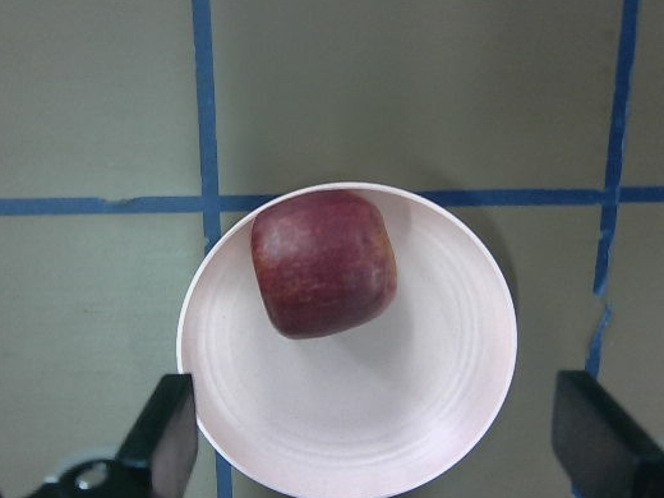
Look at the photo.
Between the surface at (276, 130) and the surface at (594, 436), which is further from where the shot was taken?
the surface at (276, 130)

Between the surface at (393, 448) and the surface at (264, 243), which is further from where the shot was taken?
the surface at (393, 448)

